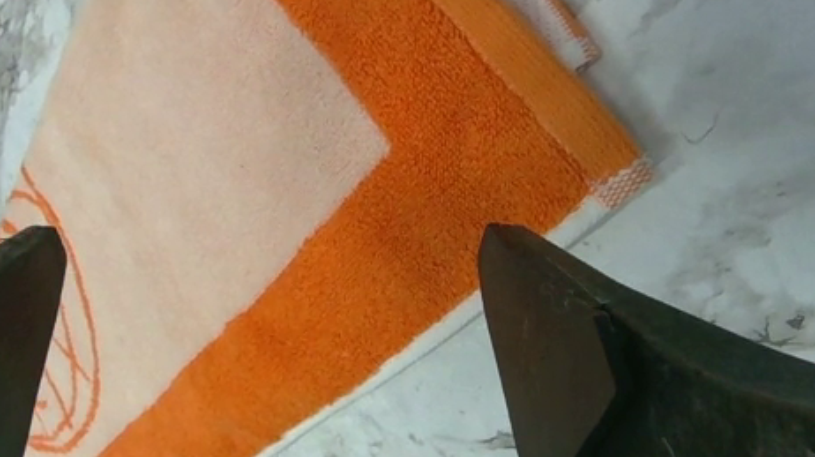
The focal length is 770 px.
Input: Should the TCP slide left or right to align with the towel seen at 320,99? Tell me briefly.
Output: From what I can see, right.
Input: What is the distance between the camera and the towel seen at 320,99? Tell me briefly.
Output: The towel seen at 320,99 sits about 23.7 centimetres away.
